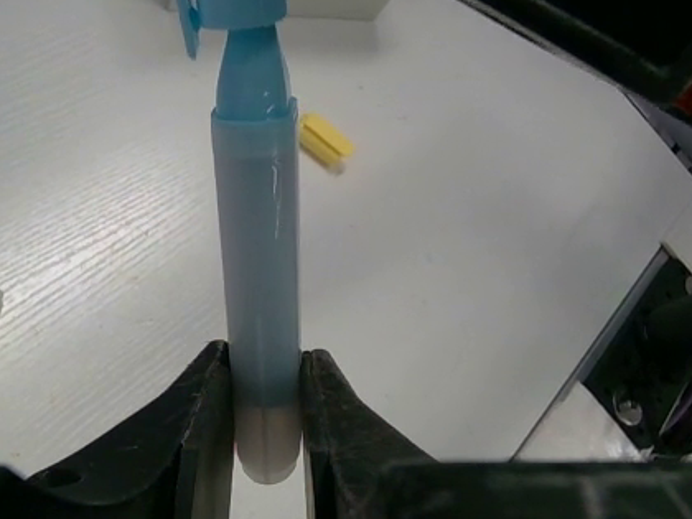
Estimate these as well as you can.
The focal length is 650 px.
Operator: The yellow chunk seen at (325, 139) farther than point (89, 236) by? (in m)
Robot: 0.101 m.
Operator: Determine whether point (7, 404) is located at a distance greater than 0.2 m from the camera.
Robot: Yes.
Operator: Which of point (653, 182) or point (81, 300) is the shorter distance from the camera?
Robot: Point (81, 300).
Operator: What is the true 3D distance from the yellow chunk seen at (325, 139) to point (687, 313)? (in m)
Robot: 0.315 m.
Operator: Next, the distance between point (653, 182) and point (7, 404). (in m)
Robot: 0.618 m.
